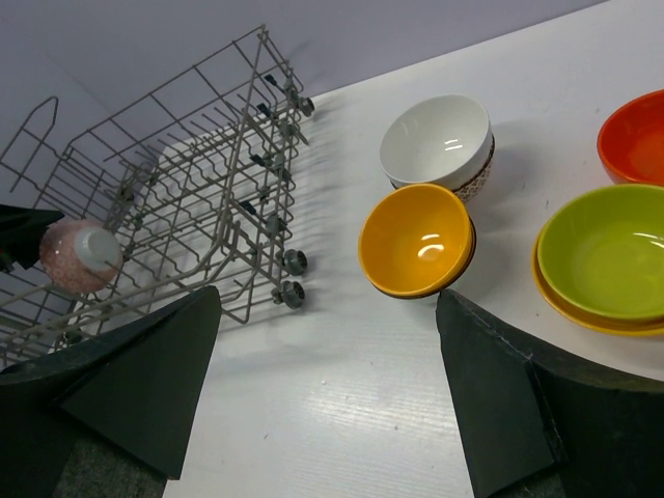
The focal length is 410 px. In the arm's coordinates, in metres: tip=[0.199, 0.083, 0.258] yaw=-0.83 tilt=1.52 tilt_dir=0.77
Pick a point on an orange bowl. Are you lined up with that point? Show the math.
Orange bowl: pixel (415, 239)
Spot straight below the gripper: (491, 436)
Offset right in the image ~ -0.028 m
Offset up in the image ~ 0.183 m
Image right, in the arm's axes = (cos(yaw), sin(yaw)) = (cos(-0.83), sin(-0.83)) = (0.675, -0.738)
Image up, in the arm's axes = (-sin(yaw), cos(yaw)) = (0.738, 0.675)
Move = offset right * image right + offset up * image up = -0.028 * (0.675, -0.738) + 0.183 * (0.738, 0.675) = (0.116, 0.144) m
New position = tip + move = (0.199, 0.083) + (0.116, 0.144) = (0.315, 0.227) m
Distance to move = sqrt(0.116**2 + 0.144**2) = 0.185 m
Lined up (within 0.02 m)? 0.185 >= 0.02, so no
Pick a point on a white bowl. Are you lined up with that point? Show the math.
White bowl: pixel (436, 140)
Spot straight below the gripper: (491, 436)
Offset right in the image ~ 0.016 m (measured parallel to the ground, though from here the point appears left of the landing spot)
Offset up in the image ~ 0.294 m
Image right, in the arm's axes = (cos(yaw), sin(yaw)) = (cos(-0.83), sin(-0.83)) = (0.675, -0.738)
Image up, in the arm's axes = (-sin(yaw), cos(yaw)) = (0.738, 0.675)
Move = offset right * image right + offset up * image up = 0.016 * (0.675, -0.738) + 0.294 * (0.738, 0.675) = (0.228, 0.187) m
New position = tip + move = (0.199, 0.083) + (0.228, 0.187) = (0.427, 0.270) m
Distance to move = sqrt(0.228**2 + 0.187**2) = 0.295 m
Lined up (within 0.02 m)? 0.295 >= 0.02, so no
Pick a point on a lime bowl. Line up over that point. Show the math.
Lime bowl: pixel (607, 250)
Spot straight below the gripper: (491, 436)
Offset right in the image ~ 0.128 m
Offset up in the image ~ 0.128 m
Image right, in the arm's axes = (cos(yaw), sin(yaw)) = (cos(-0.83), sin(-0.83)) = (0.675, -0.738)
Image up, in the arm's axes = (-sin(yaw), cos(yaw)) = (0.738, 0.675)
Move = offset right * image right + offset up * image up = 0.128 * (0.675, -0.738) + 0.128 * (0.738, 0.675) = (0.181, -0.008) m
New position = tip + move = (0.199, 0.083) + (0.181, -0.008) = (0.380, 0.075) m
Distance to move = sqrt(0.181**2 + (-0.008)**2) = 0.181 m
Lined up before moving (within 0.02 m)? 0.181 >= 0.02, so no
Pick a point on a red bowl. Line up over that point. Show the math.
Red bowl: pixel (635, 136)
Spot straight below the gripper: (491, 436)
Offset right in the image ~ 0.186 m
Offset up in the image ~ 0.228 m
Image right, in the arm's axes = (cos(yaw), sin(yaw)) = (cos(-0.83), sin(-0.83)) = (0.675, -0.738)
Image up, in the arm's axes = (-sin(yaw), cos(yaw)) = (0.738, 0.675)
Move = offset right * image right + offset up * image up = 0.186 * (0.675, -0.738) + 0.228 * (0.738, 0.675) = (0.294, 0.017) m
New position = tip + move = (0.199, 0.083) + (0.294, 0.017) = (0.493, 0.100) m
Distance to move = sqrt(0.294**2 + 0.017**2) = 0.294 m
Lined up before moving (within 0.02 m)? 0.294 >= 0.02, so no
